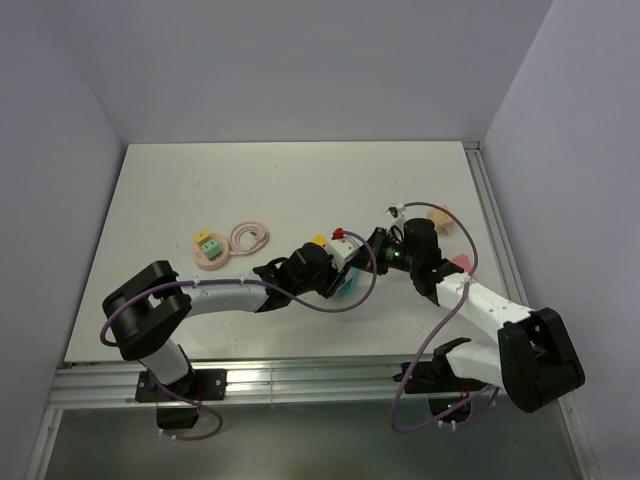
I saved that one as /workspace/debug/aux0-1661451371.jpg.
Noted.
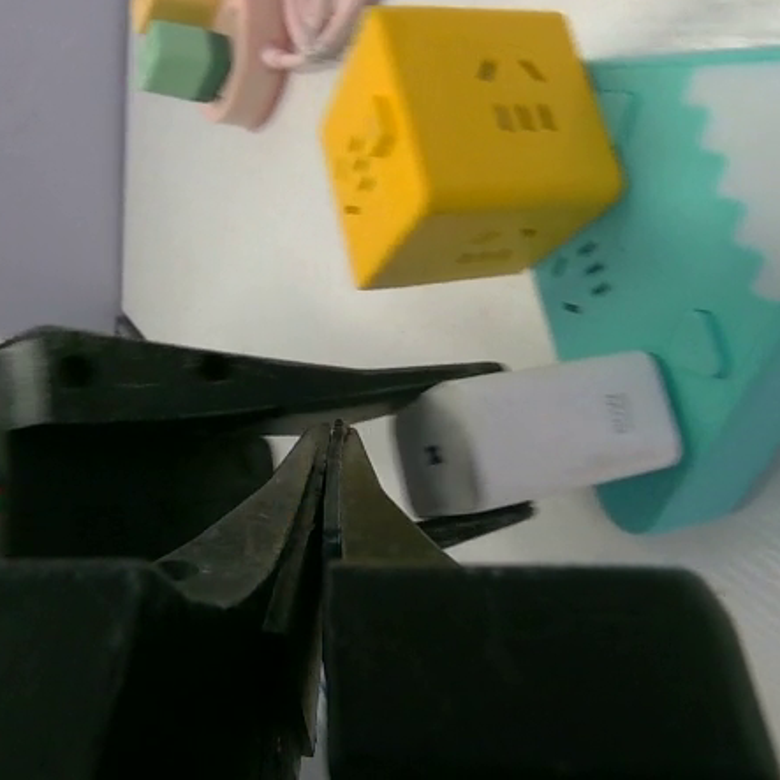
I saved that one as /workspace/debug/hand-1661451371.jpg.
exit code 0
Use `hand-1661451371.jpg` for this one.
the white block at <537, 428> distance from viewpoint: 17 cm
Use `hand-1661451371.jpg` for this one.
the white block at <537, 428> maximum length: 7 cm
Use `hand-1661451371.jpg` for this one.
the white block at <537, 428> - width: 3 cm
